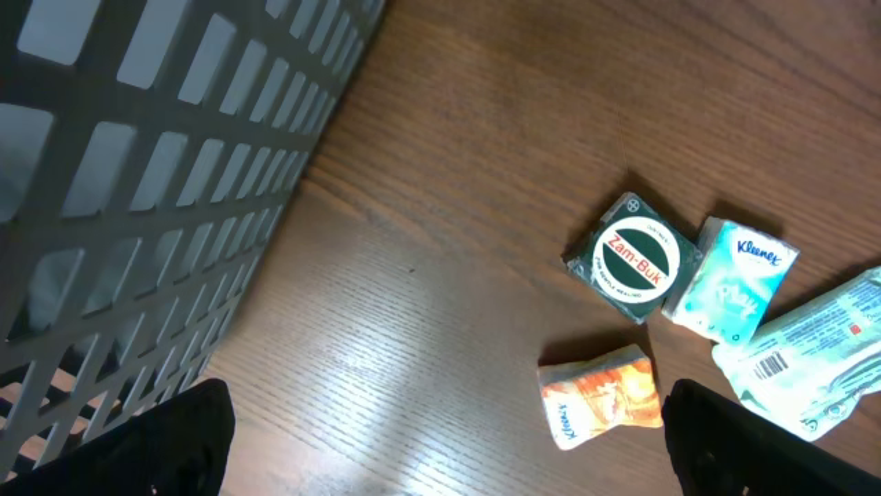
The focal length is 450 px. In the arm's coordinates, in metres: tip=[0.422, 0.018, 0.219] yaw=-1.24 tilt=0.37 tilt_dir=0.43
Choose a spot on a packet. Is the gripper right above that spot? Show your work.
Packet: at (803, 372)
Where the gripper would land: (454, 267)
Error right in the picture ~ 0.227 m
Error up in the picture ~ -0.062 m
Picture right, in the arm's axes = (cos(yaw), sin(yaw)) = (cos(-1.24), sin(-1.24)) = (0.325, -0.946)
Picture up, in the arm's axes = (-sin(yaw), cos(yaw)) = (0.946, 0.325)
Move = error right * picture right + error up * picture up = 0.227 * (0.325, -0.946) + (-0.062) * (0.946, 0.325) = (0.015, -0.235) m
New position = tip + move = (0.422, 0.018) + (0.015, -0.235) = (0.437, -0.217) m
Distance to move = sqrt(0.015**2 + (-0.235)**2) = 0.235 m
Lined up (within 0.02 m)? 0.235 >= 0.02, so no
